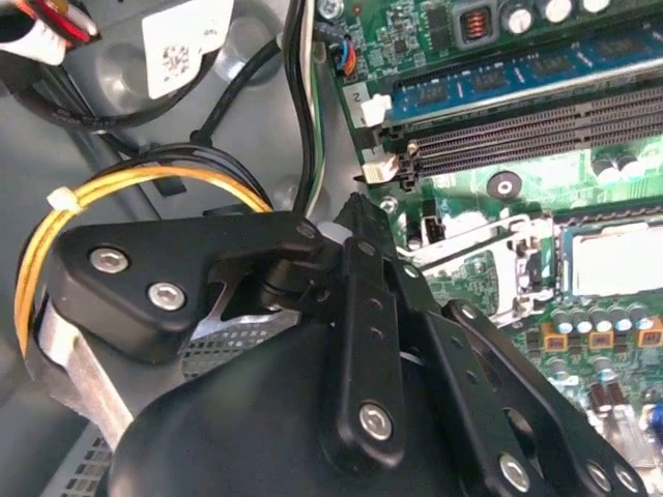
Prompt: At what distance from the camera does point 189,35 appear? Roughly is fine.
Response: 6 cm.

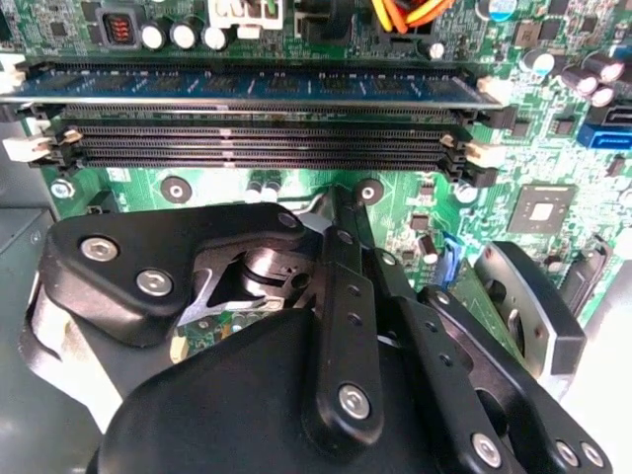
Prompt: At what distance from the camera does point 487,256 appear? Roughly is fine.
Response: 14 cm.

